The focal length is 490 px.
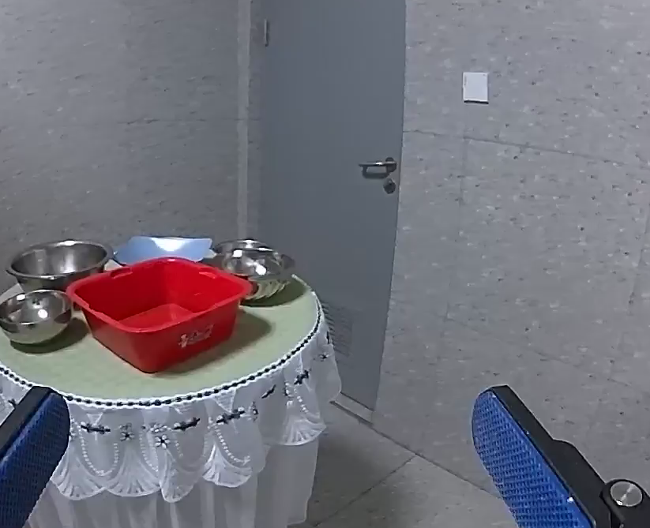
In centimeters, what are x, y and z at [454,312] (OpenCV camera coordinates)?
(44.9, 16.9, 166.4)

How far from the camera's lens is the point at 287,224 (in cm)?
228.1

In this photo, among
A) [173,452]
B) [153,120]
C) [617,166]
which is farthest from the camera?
[153,120]

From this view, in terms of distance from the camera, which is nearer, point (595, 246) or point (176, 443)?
point (176, 443)

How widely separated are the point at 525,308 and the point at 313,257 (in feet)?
3.29

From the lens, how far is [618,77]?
3.715 feet

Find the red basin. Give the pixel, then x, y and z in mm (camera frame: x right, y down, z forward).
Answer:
(155,310), at (-273, 77, 767)

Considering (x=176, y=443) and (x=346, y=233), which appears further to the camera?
(x=346, y=233)

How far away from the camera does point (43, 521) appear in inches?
24.61

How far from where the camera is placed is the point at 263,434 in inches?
25.67

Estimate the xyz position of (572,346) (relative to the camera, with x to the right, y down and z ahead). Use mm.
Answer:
(761, 253, 1366)

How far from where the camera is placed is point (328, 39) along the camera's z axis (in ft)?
6.25

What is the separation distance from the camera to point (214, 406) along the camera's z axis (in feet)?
1.96

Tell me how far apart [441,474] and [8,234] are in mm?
1877

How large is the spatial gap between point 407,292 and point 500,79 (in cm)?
82.2

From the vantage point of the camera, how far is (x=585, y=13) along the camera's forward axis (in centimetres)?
114.8

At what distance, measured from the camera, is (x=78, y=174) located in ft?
5.77

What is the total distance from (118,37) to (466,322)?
1741 mm
